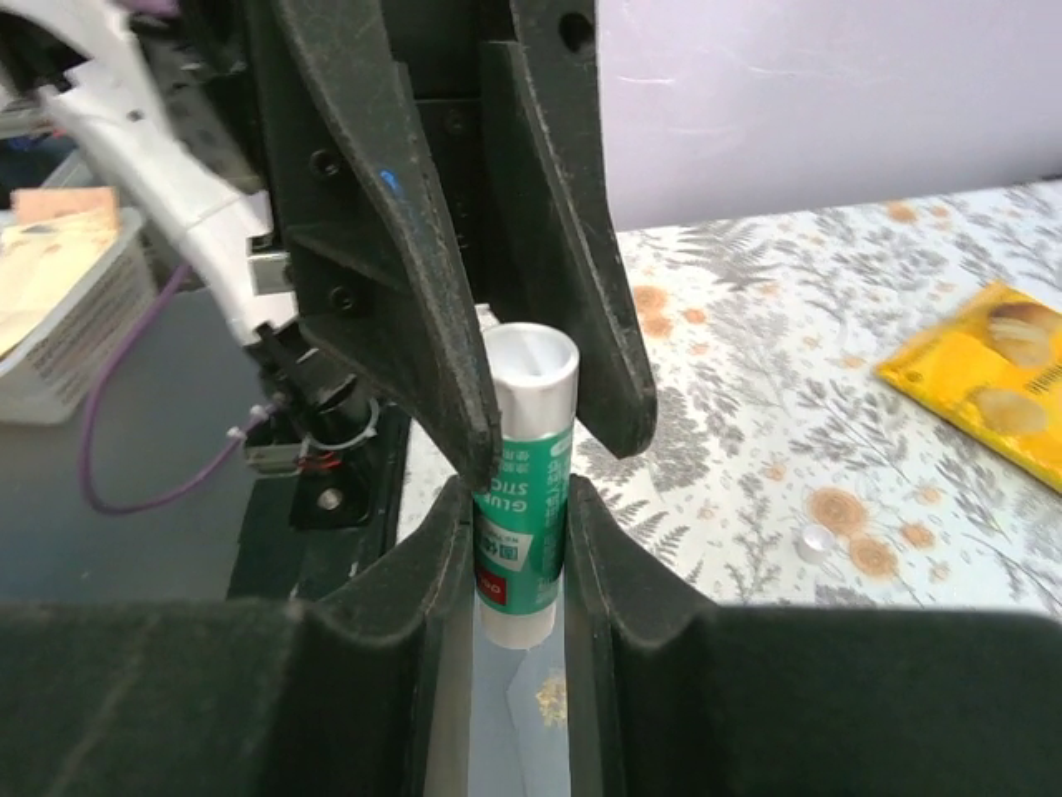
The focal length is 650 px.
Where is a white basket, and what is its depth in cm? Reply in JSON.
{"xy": [50, 372], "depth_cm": 60.9}
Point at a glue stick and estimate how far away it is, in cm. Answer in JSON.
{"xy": [533, 357], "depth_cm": 10.8}
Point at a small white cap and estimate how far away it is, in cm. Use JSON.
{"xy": [518, 631], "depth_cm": 13.0}
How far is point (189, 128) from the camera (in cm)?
25.5
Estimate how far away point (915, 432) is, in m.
0.516
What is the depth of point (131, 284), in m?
0.700
